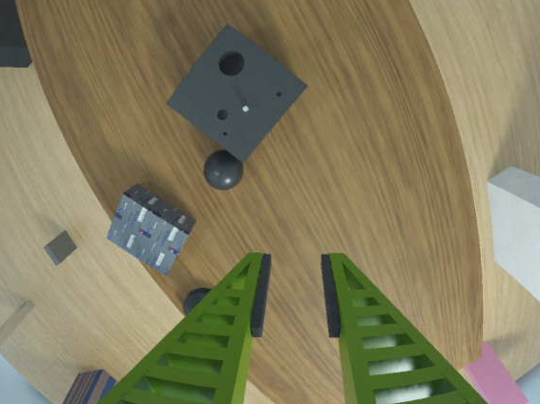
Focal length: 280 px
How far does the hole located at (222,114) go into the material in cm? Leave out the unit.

0.9

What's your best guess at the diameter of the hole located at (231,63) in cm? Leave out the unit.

3.0

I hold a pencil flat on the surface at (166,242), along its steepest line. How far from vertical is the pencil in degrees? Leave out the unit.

90

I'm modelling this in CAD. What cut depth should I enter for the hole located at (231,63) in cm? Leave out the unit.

3.1

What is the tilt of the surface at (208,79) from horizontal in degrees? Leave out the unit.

0

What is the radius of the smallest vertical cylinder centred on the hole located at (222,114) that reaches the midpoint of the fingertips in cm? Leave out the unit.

7.2

